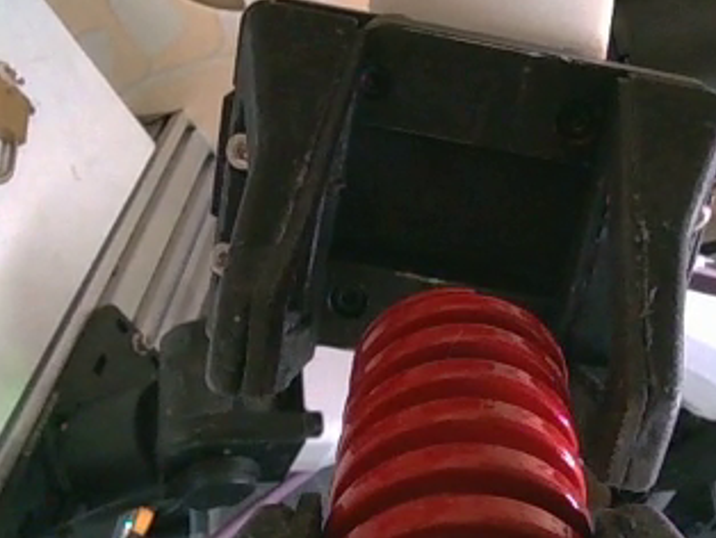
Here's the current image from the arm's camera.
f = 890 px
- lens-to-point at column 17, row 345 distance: 514mm
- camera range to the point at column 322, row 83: 150mm
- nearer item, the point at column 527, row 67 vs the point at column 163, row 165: The point at column 527, row 67
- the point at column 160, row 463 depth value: 446mm
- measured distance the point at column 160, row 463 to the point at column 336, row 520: 373mm
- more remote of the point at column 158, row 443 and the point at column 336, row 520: The point at column 158, row 443
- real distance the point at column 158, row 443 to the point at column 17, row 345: 121mm
